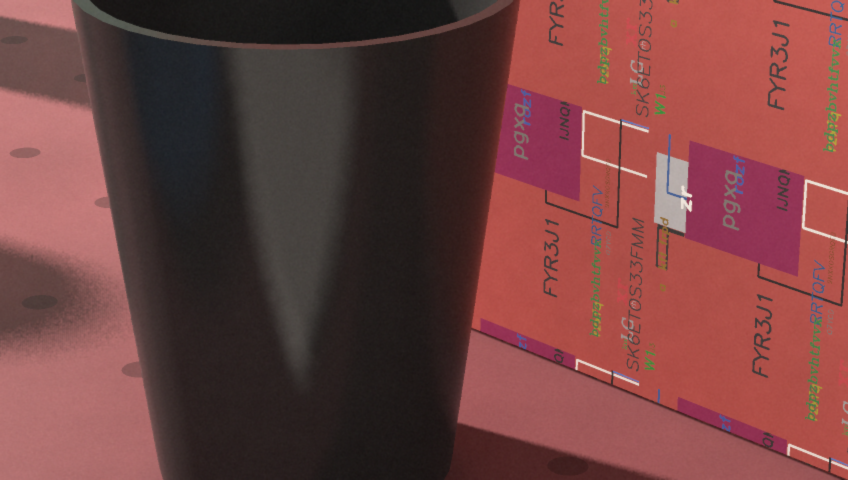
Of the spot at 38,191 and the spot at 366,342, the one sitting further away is the spot at 38,191.
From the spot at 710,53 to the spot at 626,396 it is 8.8 cm.
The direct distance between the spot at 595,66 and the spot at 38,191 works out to 20.2 cm.
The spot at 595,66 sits 54.2 cm from the camera.
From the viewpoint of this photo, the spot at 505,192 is 57.4 cm away.
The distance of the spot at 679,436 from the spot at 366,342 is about 9.2 cm.
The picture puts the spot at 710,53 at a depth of 51.8 cm.
